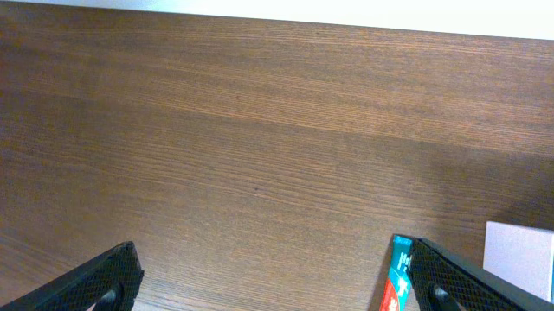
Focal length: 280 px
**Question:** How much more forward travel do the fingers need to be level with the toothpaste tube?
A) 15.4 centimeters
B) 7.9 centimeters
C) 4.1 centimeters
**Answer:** A

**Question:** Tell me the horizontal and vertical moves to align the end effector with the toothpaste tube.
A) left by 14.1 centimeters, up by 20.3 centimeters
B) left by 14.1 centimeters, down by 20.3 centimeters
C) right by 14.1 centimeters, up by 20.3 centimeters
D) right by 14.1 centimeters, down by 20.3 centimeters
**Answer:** D

